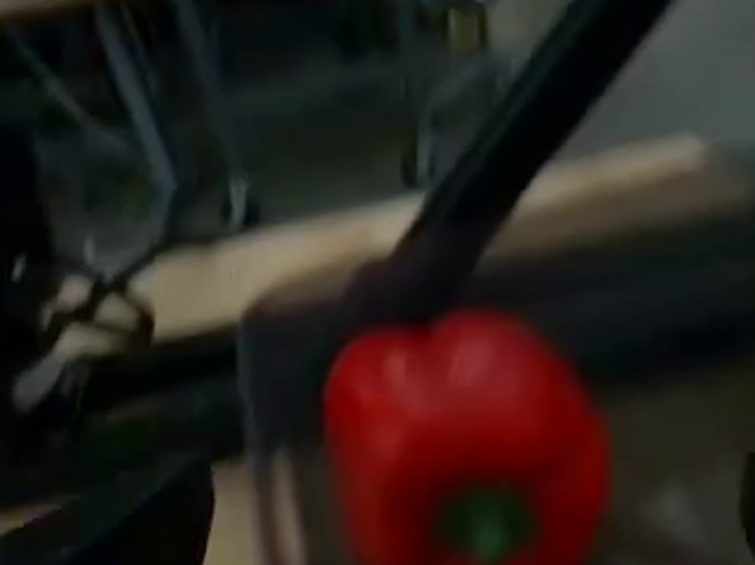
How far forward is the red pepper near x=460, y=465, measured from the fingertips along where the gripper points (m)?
~0.067 meters
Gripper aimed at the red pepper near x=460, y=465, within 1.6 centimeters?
no
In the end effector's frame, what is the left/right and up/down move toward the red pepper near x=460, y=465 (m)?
0.001 meters left, 0.032 meters down
